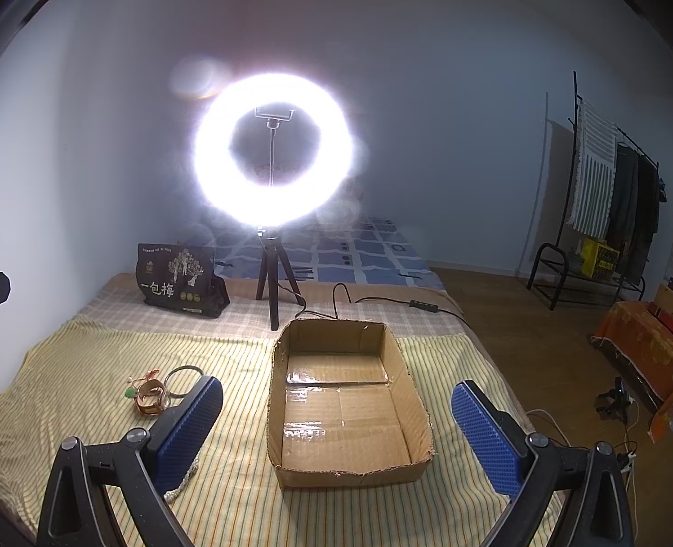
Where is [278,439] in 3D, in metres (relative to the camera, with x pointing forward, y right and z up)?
(0.268, -0.067, -0.186)

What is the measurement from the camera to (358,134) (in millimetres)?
1583

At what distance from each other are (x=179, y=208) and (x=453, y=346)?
112.1cm

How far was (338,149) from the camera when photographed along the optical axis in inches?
17.92

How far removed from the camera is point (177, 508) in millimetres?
180

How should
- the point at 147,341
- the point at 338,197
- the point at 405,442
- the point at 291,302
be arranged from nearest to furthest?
the point at 405,442, the point at 147,341, the point at 291,302, the point at 338,197

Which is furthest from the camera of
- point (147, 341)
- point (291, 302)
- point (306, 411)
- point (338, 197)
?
point (338, 197)

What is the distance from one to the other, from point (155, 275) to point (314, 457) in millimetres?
519

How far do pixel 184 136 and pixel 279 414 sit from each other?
115.3 cm

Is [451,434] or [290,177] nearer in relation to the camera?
[451,434]

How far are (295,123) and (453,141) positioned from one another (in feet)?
5.084

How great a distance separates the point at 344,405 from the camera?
35.4 centimetres

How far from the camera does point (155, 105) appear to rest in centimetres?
69.5

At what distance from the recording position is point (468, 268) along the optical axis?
1927mm

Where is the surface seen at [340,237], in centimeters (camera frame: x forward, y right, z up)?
(122.1, 1.6, 15.8)

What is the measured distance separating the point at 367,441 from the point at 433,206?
1.722 metres

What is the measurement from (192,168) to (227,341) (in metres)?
0.971

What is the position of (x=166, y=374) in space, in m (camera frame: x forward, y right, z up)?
(0.372, -0.282, -0.161)

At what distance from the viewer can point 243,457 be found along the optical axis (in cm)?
26.5

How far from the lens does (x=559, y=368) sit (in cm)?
91.0

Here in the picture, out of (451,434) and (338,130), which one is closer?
(451,434)

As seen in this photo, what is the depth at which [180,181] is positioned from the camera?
99.6cm

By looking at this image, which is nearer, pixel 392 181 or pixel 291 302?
pixel 291 302
